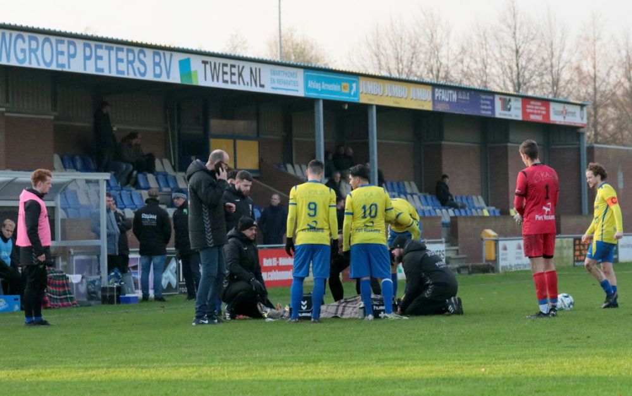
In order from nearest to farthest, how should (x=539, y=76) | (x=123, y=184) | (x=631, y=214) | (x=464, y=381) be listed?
(x=464, y=381) → (x=123, y=184) → (x=631, y=214) → (x=539, y=76)

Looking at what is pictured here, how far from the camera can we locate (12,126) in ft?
81.7

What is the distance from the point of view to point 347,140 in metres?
36.2

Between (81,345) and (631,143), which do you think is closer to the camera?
(81,345)

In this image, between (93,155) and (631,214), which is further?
(631,214)

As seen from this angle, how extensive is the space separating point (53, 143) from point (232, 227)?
1244 cm

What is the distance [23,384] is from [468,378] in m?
3.26

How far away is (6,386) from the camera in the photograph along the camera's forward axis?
7484mm

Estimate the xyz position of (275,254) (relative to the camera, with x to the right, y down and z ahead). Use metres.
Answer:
(-0.88, 1.24, 22.47)

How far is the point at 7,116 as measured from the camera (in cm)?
2477

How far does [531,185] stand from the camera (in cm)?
1233

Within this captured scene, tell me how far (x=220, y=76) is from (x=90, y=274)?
8002 mm

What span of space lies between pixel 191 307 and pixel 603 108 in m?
59.4

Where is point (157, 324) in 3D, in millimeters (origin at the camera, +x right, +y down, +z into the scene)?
(-2015, 1612, 13008)

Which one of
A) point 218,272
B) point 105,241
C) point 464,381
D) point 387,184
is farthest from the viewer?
point 387,184

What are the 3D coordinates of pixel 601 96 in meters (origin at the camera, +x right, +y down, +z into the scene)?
(19.74, -7.00, 70.56)

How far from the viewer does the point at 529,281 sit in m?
22.9

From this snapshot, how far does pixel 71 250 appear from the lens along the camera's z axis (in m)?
18.4

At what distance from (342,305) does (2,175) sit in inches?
290

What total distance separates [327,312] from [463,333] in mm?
3346

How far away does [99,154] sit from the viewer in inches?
1016

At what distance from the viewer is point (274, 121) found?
33.6m

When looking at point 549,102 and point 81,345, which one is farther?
point 549,102
